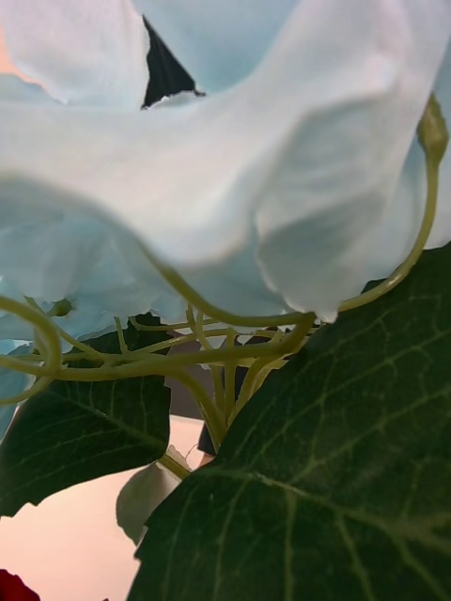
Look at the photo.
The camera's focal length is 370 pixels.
Input: What's the depth to the surface at (137,504) (centimeters)?
Output: Approx. 48.3 cm
Input: Quick one: depth of the surface at (164,484) (centimeters)?
Output: Approx. 49.8 cm
Input: How far into the scene is the surface at (18,548), counting from the camera (centimeters)?
Output: Approx. 50.4 cm
Input: What is the depth value of the surface at (112,548) (centimeters)?
Output: Approx. 45.9 cm
Input: How far is the surface at (95,548) from me, looking through this camera (centimeters)?
Output: Approx. 46.7 cm
